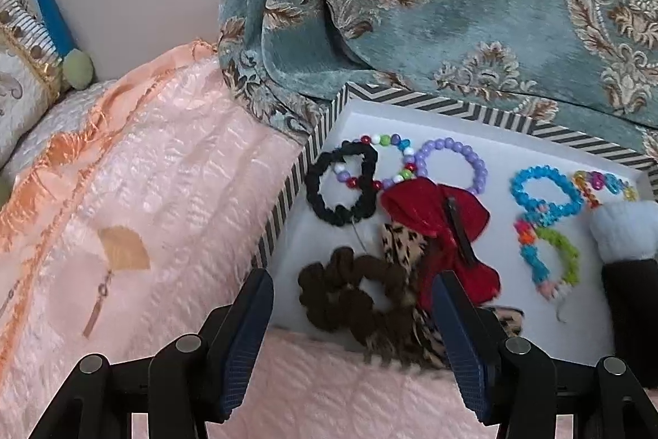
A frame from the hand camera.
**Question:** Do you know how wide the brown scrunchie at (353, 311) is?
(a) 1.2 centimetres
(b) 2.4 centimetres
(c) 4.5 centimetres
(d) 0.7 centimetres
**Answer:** (c) 4.5 centimetres

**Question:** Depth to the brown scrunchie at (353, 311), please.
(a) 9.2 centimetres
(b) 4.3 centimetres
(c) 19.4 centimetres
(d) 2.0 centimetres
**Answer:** (c) 19.4 centimetres

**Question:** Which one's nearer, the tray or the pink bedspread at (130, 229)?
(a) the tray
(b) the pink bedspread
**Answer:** (b) the pink bedspread

